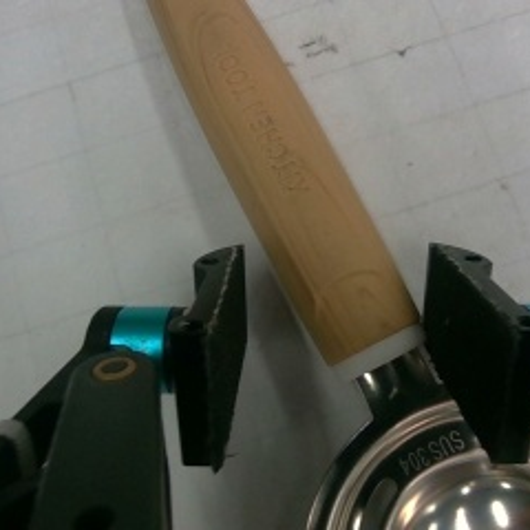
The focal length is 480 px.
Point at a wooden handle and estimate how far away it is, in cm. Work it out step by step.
Location: (294, 155)
Endpoints: (237, 196), (331, 146)
Apparent size = sqrt((331 - 237)^2 + (196 - 146)^2) = 106 px
Actual size ≈ 2.2 cm
Depth = focal length * actual size / apparent size = 480 * 2.2 / 106 = 10.0 cm
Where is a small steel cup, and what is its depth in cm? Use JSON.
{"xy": [436, 486], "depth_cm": 9.6}
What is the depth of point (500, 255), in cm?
11.0
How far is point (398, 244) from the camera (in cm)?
11.2
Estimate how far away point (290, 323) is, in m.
0.11
